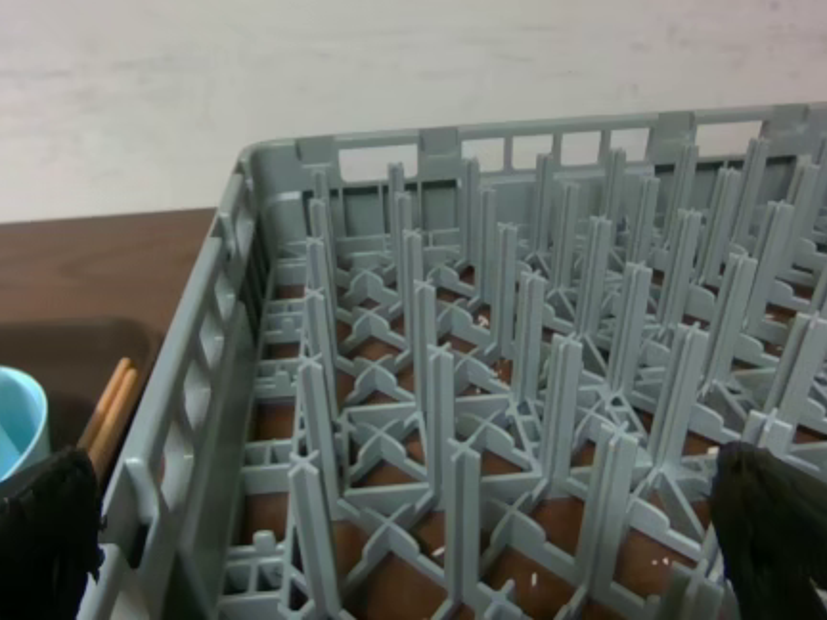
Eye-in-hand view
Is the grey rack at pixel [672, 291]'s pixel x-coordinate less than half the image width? no
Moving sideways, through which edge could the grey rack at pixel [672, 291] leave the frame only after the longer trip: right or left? left
